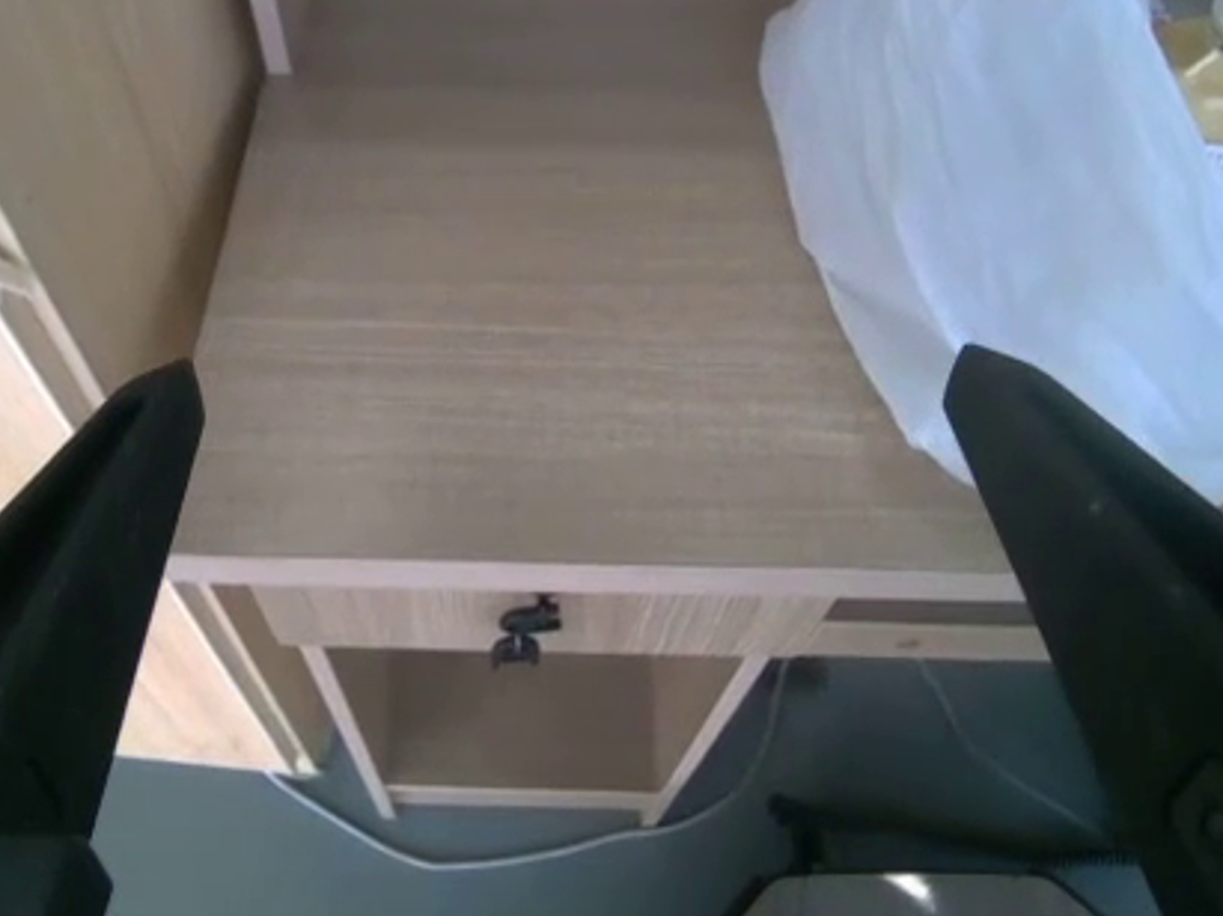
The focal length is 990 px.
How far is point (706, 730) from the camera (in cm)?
74.0
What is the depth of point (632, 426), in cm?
45.8
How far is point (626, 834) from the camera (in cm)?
102.8
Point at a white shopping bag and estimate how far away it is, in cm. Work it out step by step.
Position in the image: (1025, 221)
Endpoints: (850, 338), (1197, 135)
Size in pixels = √((1197 − 850)² + (338 − 135)²) = 402 px
Real size ≈ 15.9 cm
Distance = focal length × real size ÷ size in pixels = 990 × 15.9 ÷ 402 = 39.2 cm
